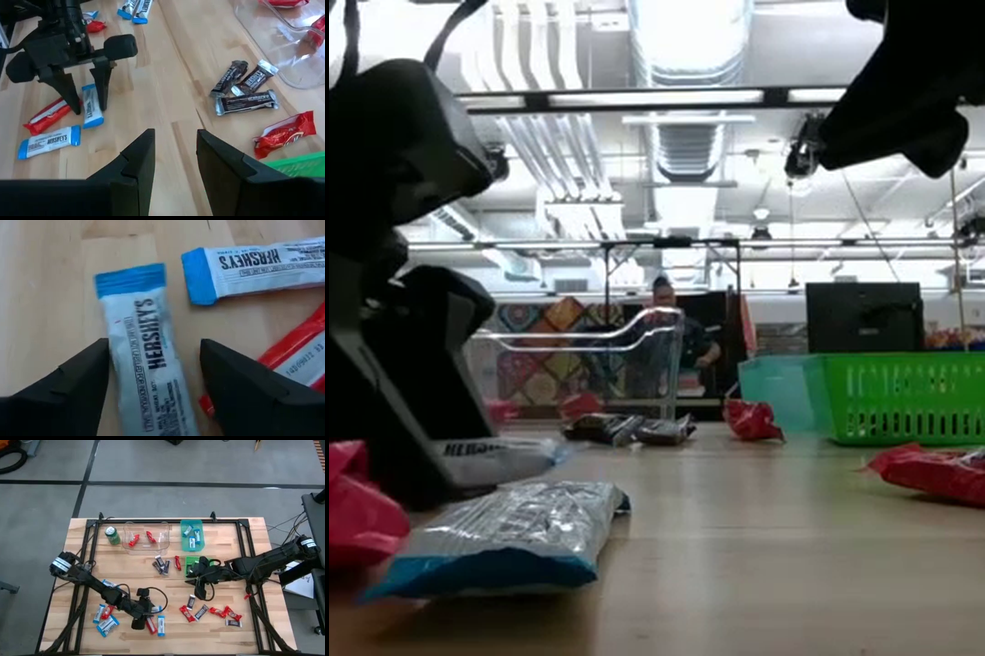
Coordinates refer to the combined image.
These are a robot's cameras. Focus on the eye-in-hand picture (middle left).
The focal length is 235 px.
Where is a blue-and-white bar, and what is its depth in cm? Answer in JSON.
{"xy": [147, 349], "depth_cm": 9.6}
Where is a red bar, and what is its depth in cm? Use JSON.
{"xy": [316, 345], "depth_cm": 9.5}
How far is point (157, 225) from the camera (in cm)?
14.1
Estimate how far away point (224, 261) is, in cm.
11.9
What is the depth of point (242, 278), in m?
0.114
